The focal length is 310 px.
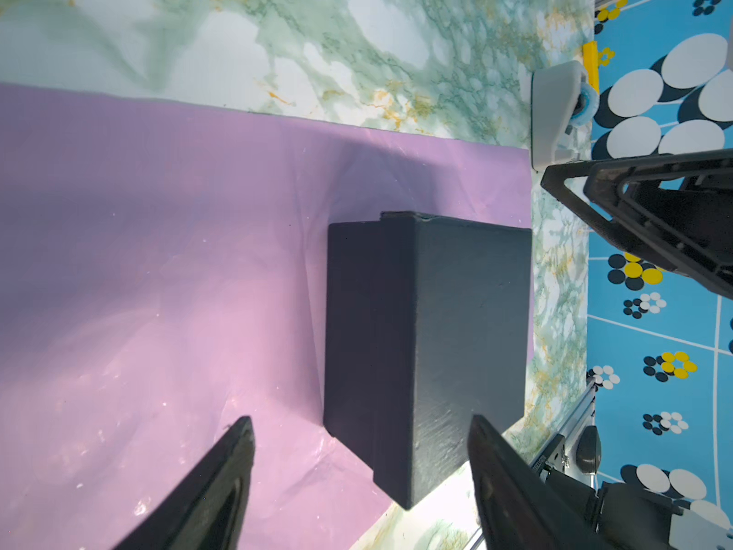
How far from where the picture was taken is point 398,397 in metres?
0.16

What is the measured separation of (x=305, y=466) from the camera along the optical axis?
0.20m

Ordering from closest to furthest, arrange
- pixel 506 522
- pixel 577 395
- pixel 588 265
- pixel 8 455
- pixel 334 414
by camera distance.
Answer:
pixel 506 522
pixel 8 455
pixel 334 414
pixel 577 395
pixel 588 265

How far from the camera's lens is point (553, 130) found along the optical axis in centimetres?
38.9

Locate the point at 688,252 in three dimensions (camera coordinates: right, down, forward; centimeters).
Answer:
(16.3, -1.1, 16.1)

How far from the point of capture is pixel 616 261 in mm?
643

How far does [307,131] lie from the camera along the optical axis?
0.601 feet

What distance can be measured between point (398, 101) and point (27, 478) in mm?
277

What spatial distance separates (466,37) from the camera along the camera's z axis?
0.29m

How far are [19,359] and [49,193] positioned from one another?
5.8 cm

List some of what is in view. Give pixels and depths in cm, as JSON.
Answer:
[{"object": "gift box", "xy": [467, 333], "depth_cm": 18.2}, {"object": "wrapping paper", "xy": [115, 239], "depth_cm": 12.6}]

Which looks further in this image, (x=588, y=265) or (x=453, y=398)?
(x=588, y=265)

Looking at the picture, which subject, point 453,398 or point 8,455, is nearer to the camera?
point 8,455

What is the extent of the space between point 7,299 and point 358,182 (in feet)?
0.58

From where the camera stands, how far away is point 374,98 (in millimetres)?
218

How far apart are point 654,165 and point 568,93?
0.29 meters

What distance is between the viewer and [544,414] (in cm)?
50.2

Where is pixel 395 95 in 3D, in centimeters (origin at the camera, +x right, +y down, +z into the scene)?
(2.2, -13.0, 23.2)
